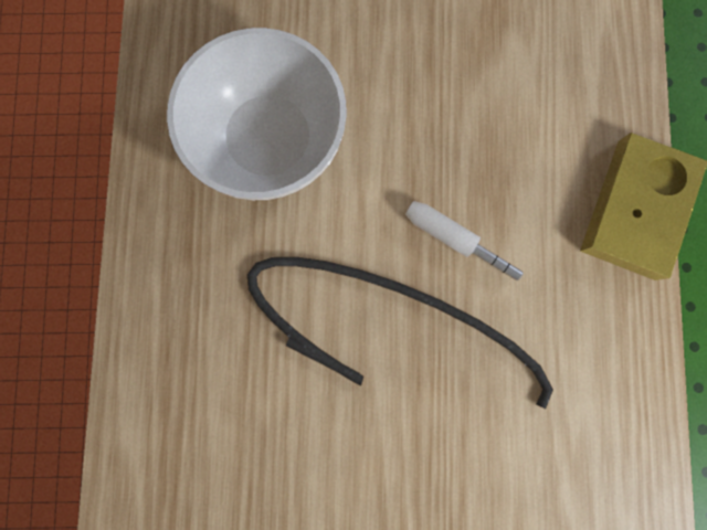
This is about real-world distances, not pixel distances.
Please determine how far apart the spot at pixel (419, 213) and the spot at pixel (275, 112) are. 10.1 centimeters
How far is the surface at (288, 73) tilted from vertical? 37°
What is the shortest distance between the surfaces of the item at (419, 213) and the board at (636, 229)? 3.7 centimeters
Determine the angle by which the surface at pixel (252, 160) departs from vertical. 90°
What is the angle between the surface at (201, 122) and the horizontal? 54°
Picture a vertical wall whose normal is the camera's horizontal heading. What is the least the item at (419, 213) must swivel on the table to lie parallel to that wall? 33°
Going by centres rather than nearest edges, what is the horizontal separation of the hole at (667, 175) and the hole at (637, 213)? 2.7 centimeters
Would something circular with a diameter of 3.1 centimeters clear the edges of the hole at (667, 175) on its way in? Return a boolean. False
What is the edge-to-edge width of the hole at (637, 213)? 0.5 centimeters
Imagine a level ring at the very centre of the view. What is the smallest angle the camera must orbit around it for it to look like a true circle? 7°
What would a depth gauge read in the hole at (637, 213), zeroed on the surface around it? 0.4 centimeters
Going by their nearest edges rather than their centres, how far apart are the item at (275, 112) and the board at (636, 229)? 14.4 centimeters
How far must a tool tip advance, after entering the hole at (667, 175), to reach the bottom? 0.5 centimeters
